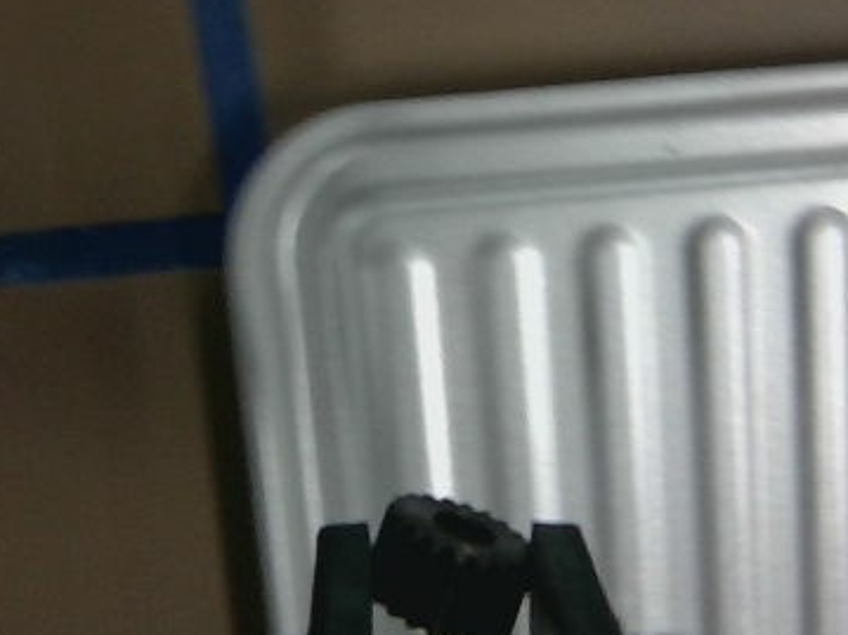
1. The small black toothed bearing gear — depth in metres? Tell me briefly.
Roughly 0.141 meters.
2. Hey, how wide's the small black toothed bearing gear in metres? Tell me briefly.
Close to 0.021 meters.
